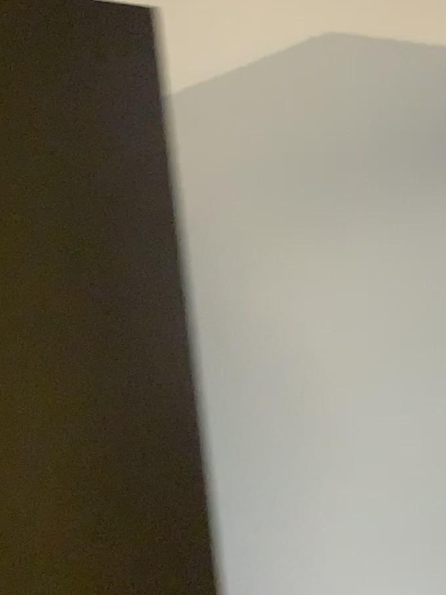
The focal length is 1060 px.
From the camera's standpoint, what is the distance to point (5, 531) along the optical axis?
0.99 m

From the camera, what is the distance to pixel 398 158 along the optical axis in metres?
2.21

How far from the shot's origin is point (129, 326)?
1084 mm

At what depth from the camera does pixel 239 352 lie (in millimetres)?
1907

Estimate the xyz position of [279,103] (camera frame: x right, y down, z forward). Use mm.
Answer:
(107, -369, 2019)

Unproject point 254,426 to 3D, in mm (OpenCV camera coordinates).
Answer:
(57, 235, 1916)

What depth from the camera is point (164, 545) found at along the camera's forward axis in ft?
3.56

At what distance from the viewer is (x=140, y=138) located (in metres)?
1.10

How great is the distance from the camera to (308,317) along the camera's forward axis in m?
2.02

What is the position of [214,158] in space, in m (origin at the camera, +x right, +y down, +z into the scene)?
(-0.01, -0.25, 1.91)

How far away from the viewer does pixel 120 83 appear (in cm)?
109

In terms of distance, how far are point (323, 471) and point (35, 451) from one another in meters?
1.08

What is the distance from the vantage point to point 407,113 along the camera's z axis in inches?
87.8
